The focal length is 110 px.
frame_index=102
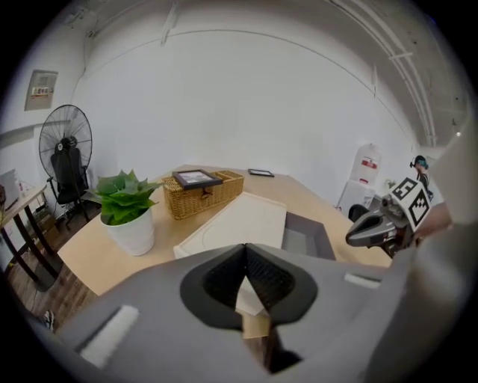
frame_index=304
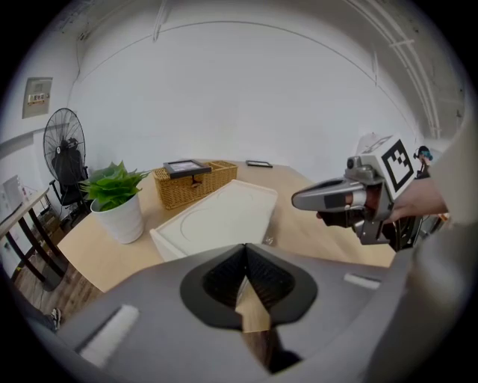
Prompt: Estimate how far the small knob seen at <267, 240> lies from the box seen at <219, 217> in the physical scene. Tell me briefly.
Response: 12.5 cm or so.

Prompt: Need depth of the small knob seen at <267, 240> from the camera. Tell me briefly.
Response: About 23.7 cm.

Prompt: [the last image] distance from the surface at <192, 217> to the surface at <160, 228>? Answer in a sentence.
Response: The distance is about 5.4 cm.

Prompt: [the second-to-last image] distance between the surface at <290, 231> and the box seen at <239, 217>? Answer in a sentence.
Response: That's roughly 17.3 cm.

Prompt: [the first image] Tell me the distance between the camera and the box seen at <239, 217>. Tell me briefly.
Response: 23.7 cm from the camera.

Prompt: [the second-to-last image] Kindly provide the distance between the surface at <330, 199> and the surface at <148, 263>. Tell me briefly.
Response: Approximately 161.2 cm.

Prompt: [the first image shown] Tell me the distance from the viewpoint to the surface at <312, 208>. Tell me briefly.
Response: 47.0 cm or so.

